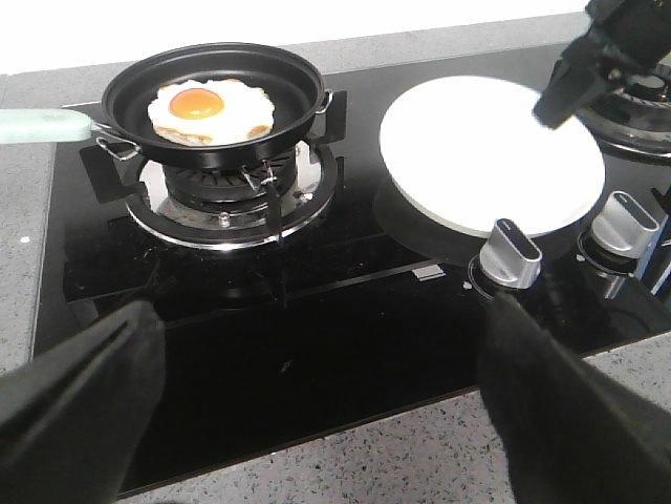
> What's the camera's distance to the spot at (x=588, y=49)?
15.6 inches.
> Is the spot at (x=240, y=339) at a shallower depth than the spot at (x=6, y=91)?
Yes.
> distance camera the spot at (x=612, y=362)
12.7 inches.
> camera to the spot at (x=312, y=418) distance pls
11.4 inches.
